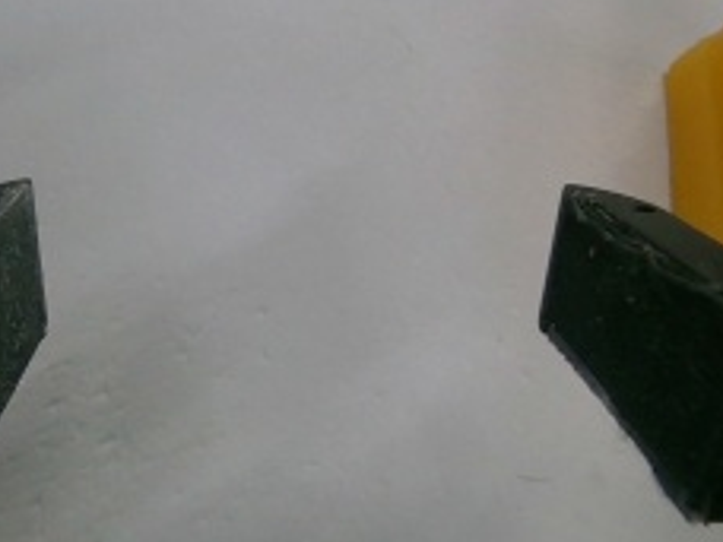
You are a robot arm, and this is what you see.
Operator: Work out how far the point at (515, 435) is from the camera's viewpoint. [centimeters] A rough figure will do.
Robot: Approximately 16cm
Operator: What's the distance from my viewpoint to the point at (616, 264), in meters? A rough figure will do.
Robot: Approximately 0.09m
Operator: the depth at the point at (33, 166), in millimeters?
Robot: Approximately 140mm
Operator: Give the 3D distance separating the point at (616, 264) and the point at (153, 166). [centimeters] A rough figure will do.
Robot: Approximately 10cm
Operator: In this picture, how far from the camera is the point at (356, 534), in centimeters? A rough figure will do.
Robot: Approximately 14cm
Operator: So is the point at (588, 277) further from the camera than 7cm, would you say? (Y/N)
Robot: Y
